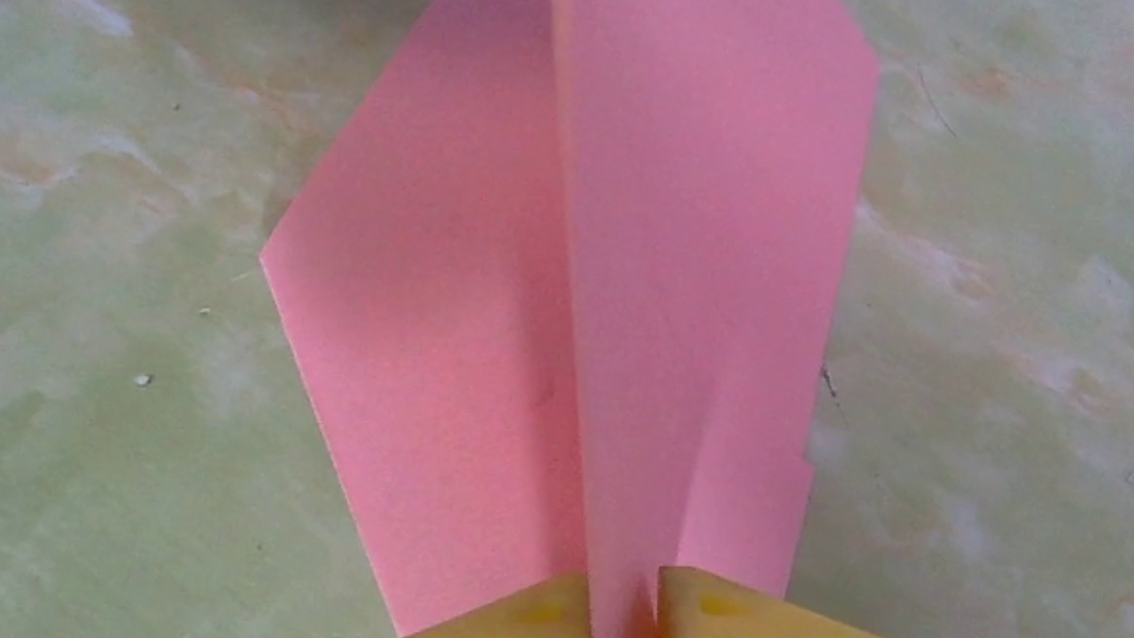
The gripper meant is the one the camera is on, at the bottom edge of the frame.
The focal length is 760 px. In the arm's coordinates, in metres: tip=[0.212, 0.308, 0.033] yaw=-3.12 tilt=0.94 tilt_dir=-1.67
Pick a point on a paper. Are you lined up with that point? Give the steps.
Paper: at (710, 194)
Going straight down, the gripper lands at: (632, 607)
Offset right in the image: about 0.021 m
Offset up in the image: about 0.079 m
Image right, in the arm's axes = (cos(yaw), sin(yaw)) = (cos(-3.12), sin(-3.12)) = (-1.000, -0.022)
Image up, in the arm's axes = (-sin(yaw), cos(yaw)) = (0.022, -1.000)
Move = offset right * image right + offset up * image up = 0.021 * (-1.000, -0.022) + 0.079 * (0.022, -1.000) = (-0.019, -0.079) m
Target = tip + move = (0.212, 0.308) + (-0.019, -0.079) = (0.193, 0.229) m
Distance to move = sqrt((-0.019)^2 + (-0.079)^2) = 0.081 m
Lined up (within 0.02 m)? 0.081 >= 0.02, so no
